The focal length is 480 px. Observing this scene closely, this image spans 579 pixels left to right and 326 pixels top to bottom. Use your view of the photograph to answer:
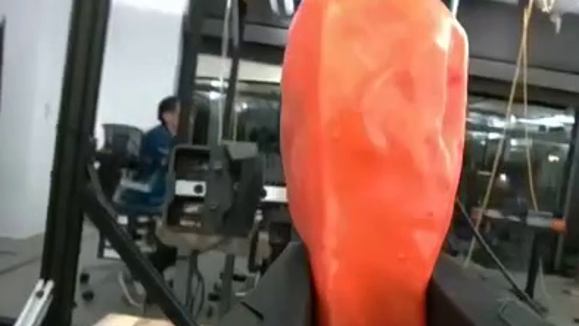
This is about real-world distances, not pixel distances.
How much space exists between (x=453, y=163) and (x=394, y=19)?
2.8 cm

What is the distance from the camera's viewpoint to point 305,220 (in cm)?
9.2

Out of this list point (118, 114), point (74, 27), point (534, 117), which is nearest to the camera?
point (74, 27)

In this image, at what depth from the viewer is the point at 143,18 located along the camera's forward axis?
3424 millimetres

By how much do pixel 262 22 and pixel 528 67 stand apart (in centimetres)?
243.7

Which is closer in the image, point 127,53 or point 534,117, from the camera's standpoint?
point 127,53

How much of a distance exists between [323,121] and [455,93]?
0.085 ft

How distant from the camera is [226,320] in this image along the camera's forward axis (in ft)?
0.23

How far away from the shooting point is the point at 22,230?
3.77 metres

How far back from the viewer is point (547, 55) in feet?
13.98

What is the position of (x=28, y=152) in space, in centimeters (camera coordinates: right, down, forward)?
(-194.1, -7.3, 371.3)

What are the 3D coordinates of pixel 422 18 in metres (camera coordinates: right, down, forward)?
(0.024, -0.026, 0.087)

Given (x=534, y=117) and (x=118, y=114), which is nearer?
(x=118, y=114)

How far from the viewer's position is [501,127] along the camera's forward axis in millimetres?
4295

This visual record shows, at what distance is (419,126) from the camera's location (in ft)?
0.28

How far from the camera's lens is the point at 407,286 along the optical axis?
0.08 metres

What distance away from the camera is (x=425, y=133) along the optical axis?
0.279 ft

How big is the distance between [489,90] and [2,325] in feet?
14.23

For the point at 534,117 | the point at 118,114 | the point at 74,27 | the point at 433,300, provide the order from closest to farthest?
the point at 433,300 → the point at 74,27 → the point at 118,114 → the point at 534,117

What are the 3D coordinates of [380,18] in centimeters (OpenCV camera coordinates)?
(1.7, -2.6, 8.7)

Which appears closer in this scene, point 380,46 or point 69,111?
point 380,46

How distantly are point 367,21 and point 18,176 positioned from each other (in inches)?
162.32
